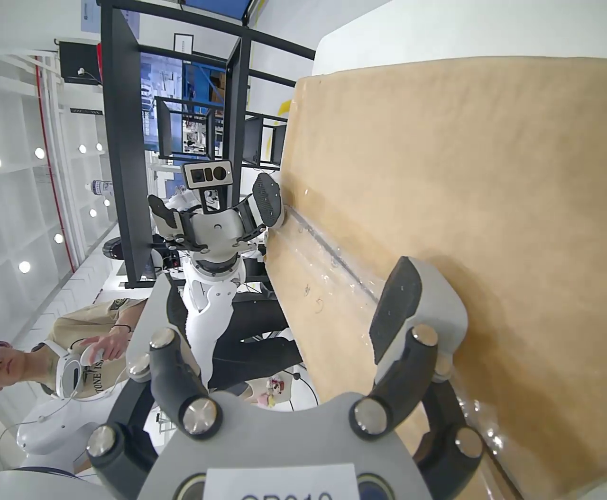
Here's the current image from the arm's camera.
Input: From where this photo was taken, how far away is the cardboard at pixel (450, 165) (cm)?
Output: Measured from the camera, the cardboard at pixel (450, 165) is 9.1 centimeters away.
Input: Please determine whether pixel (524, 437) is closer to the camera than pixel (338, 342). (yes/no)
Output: Yes.
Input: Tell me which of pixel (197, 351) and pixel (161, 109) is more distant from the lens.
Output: Between pixel (197, 351) and pixel (161, 109), the more distant from the lens is pixel (161, 109).
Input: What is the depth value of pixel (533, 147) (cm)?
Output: The depth of pixel (533, 147) is 6.5 centimeters.
